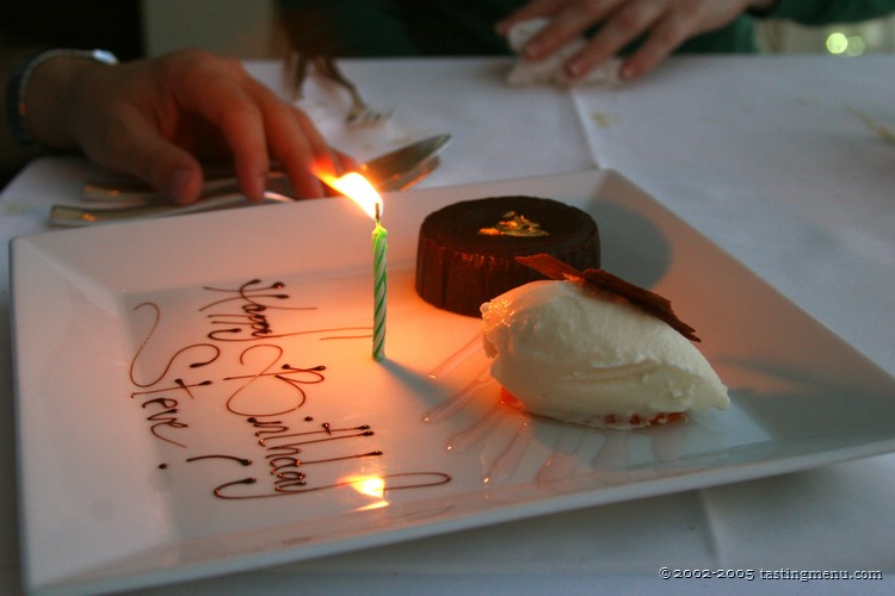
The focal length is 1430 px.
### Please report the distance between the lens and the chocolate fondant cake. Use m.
0.551 m.

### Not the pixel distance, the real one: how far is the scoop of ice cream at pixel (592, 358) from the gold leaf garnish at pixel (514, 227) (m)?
0.108 m.

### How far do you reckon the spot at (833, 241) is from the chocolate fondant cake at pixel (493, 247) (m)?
0.156 m.

